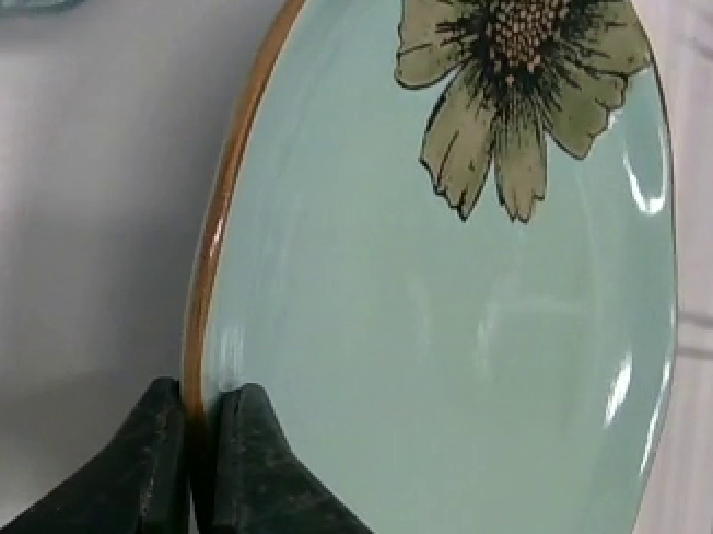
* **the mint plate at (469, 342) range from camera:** 21.9 centimetres
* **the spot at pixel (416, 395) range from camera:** 20.7 centimetres
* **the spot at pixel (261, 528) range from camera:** 8.4 centimetres
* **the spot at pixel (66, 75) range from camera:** 15.8 centimetres
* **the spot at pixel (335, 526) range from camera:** 8.6 centimetres
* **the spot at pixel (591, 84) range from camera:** 23.8 centimetres
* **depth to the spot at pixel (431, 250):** 20.7 centimetres
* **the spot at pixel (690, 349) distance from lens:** 32.1 centimetres
